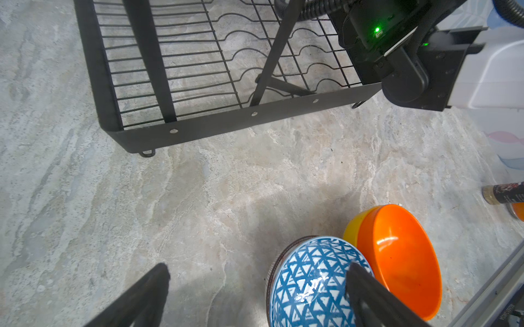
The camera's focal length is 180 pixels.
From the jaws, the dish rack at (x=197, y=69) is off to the left as seen in the photo.
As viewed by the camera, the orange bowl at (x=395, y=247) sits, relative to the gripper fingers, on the right.
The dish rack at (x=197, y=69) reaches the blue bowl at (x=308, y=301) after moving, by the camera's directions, 14 cm to the right, 25 cm down and 13 cm back.
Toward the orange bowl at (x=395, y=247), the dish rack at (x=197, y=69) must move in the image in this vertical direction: down.
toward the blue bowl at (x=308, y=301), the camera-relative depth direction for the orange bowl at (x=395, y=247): closer
